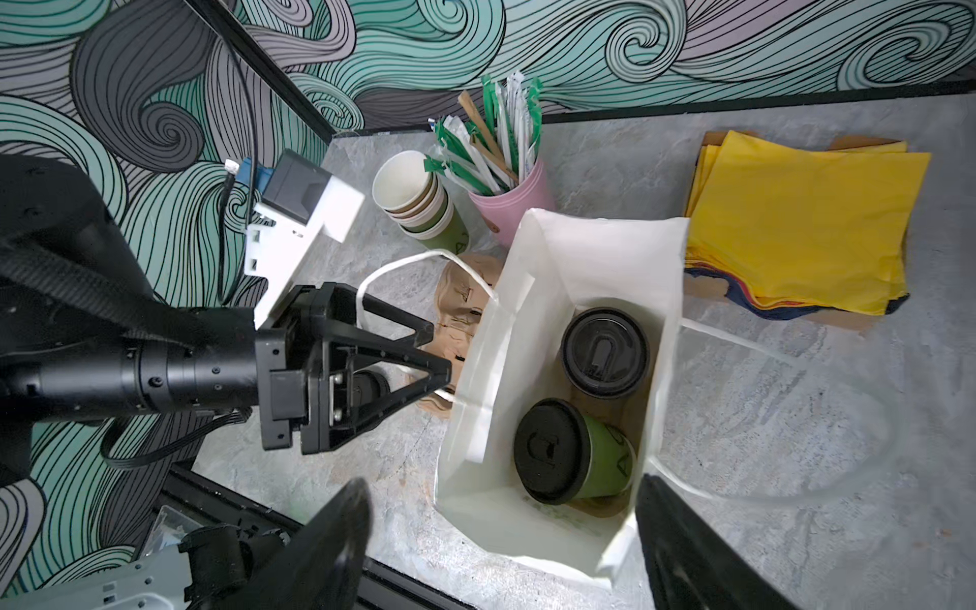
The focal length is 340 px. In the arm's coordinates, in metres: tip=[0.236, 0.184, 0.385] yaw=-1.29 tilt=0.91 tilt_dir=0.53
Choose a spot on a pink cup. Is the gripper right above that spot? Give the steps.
Pink cup: at (503, 208)
Where the gripper would land: (578, 468)
Offset right in the image ≈ -0.068 m
Offset up in the image ≈ 0.281 m
Image right, in the arm's axes = (cos(yaw), sin(yaw)) = (cos(-1.29), sin(-1.29)) = (0.277, -0.961)
Image up, in the arm's axes = (-sin(yaw), cos(yaw)) = (0.961, 0.277)
Move = offset right * image right + offset up * image up = -0.068 * (0.277, -0.961) + 0.281 * (0.961, 0.277) = (0.251, 0.143) m
Goal = tip + move = (0.236, 0.184) + (0.251, 0.143) = (0.487, 0.327) m
Length of the move = sqrt(0.251^2 + 0.143^2) = 0.289 m
Lined up (within 0.02 m)? 0.289 >= 0.02, so no
